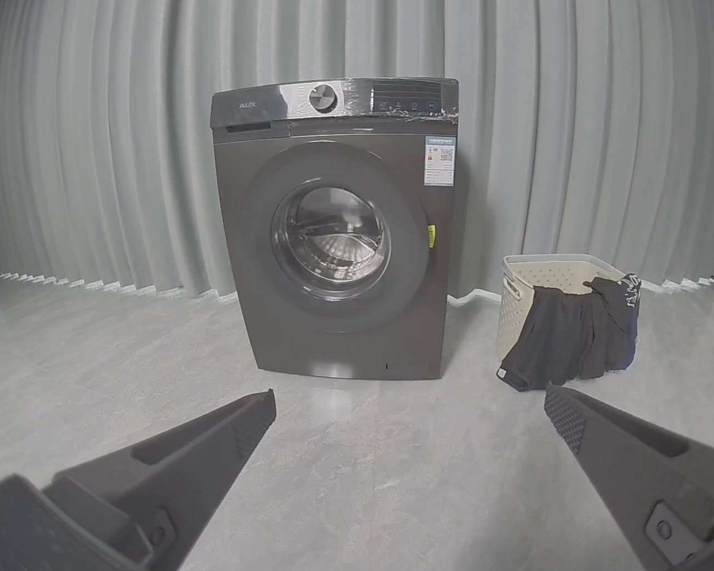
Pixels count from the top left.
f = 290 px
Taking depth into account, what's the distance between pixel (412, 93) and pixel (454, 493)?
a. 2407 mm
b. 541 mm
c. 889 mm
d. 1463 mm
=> c
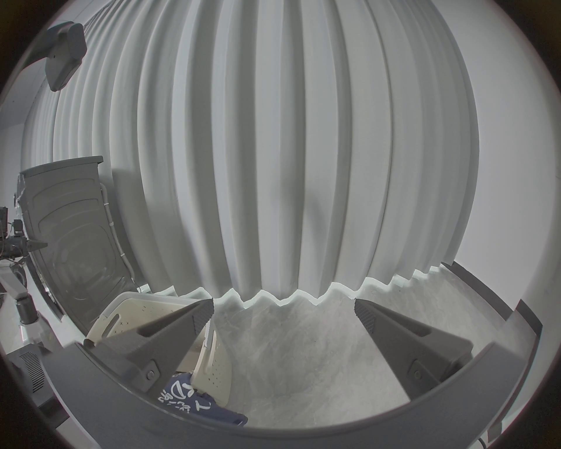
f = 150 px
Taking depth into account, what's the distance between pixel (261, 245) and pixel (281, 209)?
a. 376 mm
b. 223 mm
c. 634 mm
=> b
